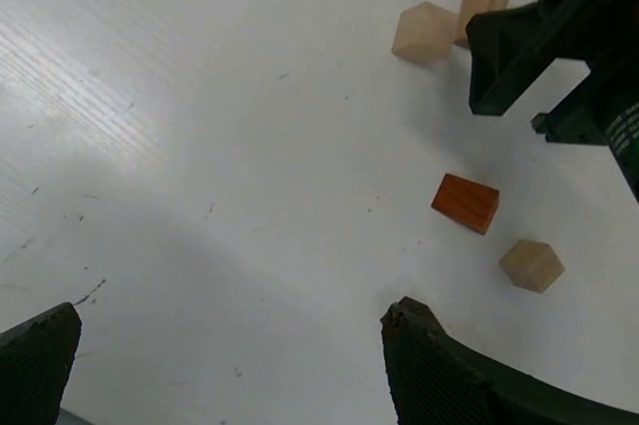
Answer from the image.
If the image were mirrored left to right before planning, on which side, left or right, would the brown block at column 470, row 202 appear? -> left
Cutting away the image from the top down, is the brown block at column 470, row 202 gone before the tan cube at column 427, row 25? -> no
To move the tan cube at column 427, row 25 toward the middle of the image, do I slide it left or right? -> left
